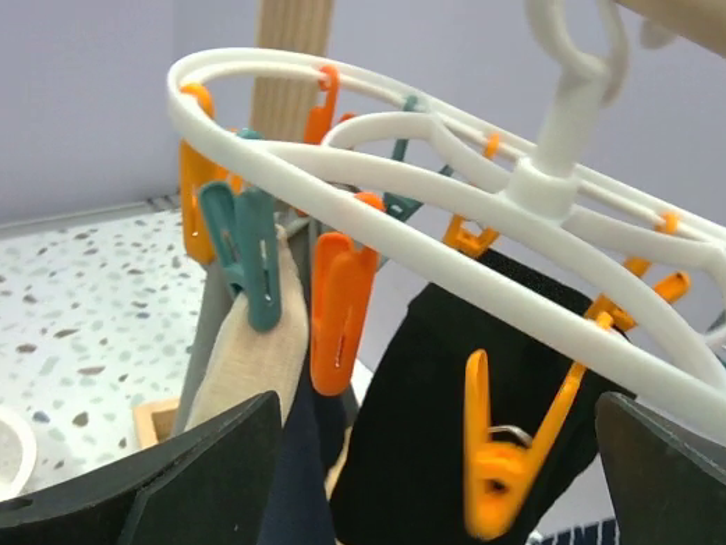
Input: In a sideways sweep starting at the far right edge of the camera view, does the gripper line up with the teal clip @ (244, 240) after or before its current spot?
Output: After.
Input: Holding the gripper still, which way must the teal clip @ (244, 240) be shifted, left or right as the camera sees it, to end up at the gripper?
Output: Right.
